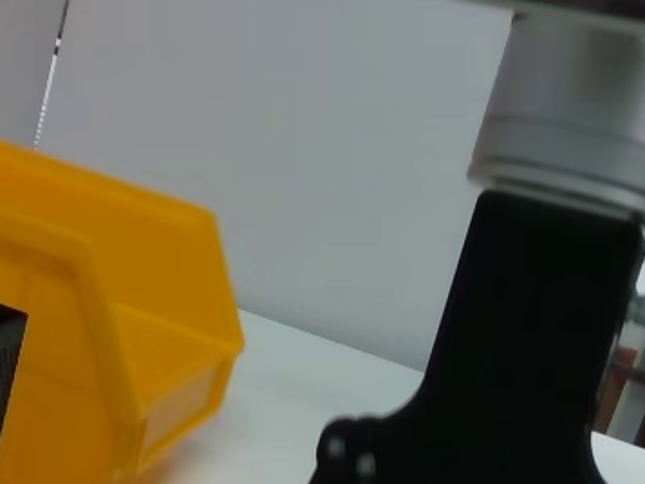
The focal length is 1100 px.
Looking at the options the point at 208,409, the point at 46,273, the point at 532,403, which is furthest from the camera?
the point at 208,409

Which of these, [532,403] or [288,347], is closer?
[532,403]

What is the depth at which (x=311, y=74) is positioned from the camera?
2.665 feet

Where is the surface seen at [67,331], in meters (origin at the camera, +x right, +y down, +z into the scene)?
(-0.098, 0.034, 0.417)

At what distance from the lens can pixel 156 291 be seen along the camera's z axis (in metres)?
0.54

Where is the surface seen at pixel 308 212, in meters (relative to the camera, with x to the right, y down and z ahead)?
(-0.011, -0.022, 0.832)

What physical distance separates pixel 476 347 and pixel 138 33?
0.63 metres

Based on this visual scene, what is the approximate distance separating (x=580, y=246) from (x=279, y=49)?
0.60 m

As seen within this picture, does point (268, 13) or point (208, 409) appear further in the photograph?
point (268, 13)

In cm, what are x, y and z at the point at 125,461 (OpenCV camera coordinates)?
(-7.7, 8.6, 42.5)

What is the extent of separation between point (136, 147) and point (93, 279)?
17.71 inches

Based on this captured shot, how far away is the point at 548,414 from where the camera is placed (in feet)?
0.80

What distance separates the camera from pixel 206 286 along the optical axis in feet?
1.75

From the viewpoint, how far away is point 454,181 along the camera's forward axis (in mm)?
808

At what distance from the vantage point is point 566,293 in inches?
9.42

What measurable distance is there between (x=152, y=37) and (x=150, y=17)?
1.4 centimetres

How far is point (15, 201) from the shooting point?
1.809ft

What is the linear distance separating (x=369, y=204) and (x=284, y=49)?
129 mm

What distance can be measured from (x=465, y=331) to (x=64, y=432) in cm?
23.0

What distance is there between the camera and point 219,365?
0.52m

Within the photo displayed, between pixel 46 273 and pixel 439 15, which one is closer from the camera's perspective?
pixel 46 273

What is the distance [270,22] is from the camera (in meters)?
0.81

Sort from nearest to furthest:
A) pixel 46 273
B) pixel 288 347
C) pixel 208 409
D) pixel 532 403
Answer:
pixel 532 403 < pixel 46 273 < pixel 208 409 < pixel 288 347
